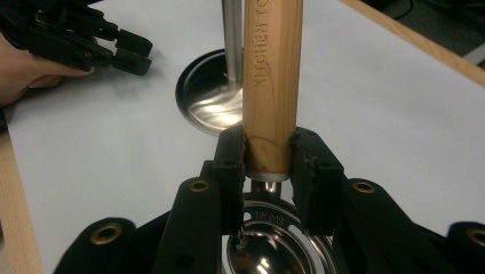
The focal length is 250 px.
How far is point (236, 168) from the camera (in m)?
0.076
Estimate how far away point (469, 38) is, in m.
1.316
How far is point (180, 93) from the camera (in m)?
0.303
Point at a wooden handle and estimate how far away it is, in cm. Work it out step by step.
Position in the image: (273, 15)
Edge pixels: (244, 89), (296, 91)
Size in pixels = √((296 − 244)² + (91 − 89)²) = 52 px
Real size ≈ 2.0 cm
Depth = focal length × real size ÷ size in pixels = 250 × 2.0 ÷ 52 = 9.6 cm
